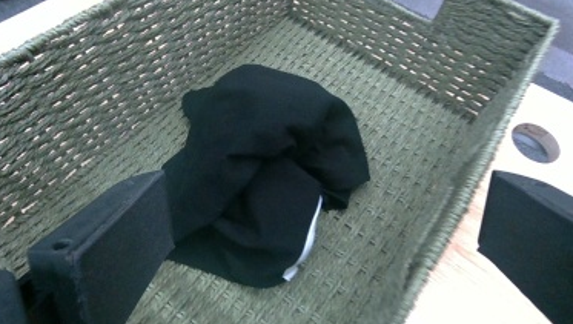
In terms of depth, which comes first from the camera: the point at (20, 69) or the point at (423, 145)?
point at (20, 69)
Would you say the point at (480, 56) lies more than 7 inches from where the camera is? Yes or no?
yes
Depth-wise, how much farther is the point at (549, 82) than the point at (214, 149) in inches?
40.4
Find the distance between the point at (180, 295) and the camera. Report lengths in inches.
9.6
